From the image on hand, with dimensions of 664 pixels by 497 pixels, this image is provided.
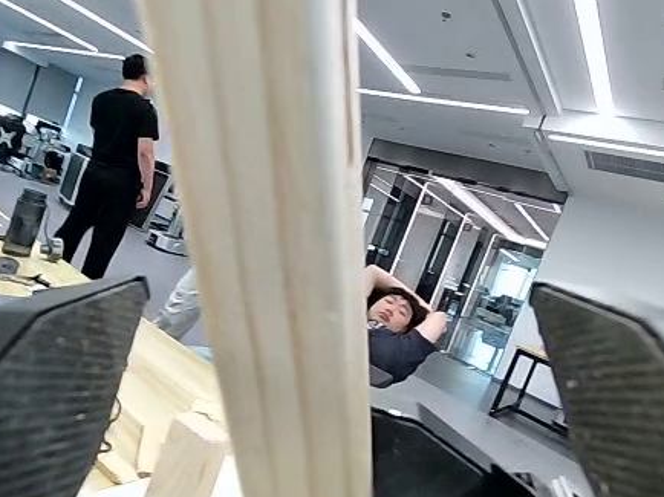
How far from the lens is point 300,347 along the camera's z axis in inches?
3.22

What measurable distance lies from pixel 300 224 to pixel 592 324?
0.05m

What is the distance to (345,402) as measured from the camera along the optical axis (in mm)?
86

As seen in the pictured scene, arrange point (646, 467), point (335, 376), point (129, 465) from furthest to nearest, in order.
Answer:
point (129, 465), point (335, 376), point (646, 467)

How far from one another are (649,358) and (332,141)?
5.3cm

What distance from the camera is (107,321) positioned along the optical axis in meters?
0.08

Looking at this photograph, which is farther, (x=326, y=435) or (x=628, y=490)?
(x=326, y=435)

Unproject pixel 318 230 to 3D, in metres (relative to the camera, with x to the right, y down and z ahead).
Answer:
(-0.002, -0.003, 0.073)

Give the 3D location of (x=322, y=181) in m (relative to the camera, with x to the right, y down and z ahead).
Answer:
(-0.001, -0.010, 0.070)

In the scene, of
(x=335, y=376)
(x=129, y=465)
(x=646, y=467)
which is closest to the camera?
(x=646, y=467)

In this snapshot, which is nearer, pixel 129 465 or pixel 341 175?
pixel 341 175

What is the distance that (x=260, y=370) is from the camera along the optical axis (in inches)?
3.35

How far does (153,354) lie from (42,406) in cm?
103.0

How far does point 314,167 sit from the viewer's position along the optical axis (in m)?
0.07

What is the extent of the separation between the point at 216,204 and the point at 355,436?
2.09 inches

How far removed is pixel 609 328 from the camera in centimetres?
6.9

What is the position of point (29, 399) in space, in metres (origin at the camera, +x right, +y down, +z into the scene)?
(-0.040, 0.020, 0.061)

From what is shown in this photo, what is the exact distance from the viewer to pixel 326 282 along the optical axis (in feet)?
0.25

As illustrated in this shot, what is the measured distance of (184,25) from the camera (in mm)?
62

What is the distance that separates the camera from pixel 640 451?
2.37 inches

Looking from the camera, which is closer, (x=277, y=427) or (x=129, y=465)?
(x=277, y=427)

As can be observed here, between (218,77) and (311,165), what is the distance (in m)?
0.02

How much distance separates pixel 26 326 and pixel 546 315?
0.09 meters
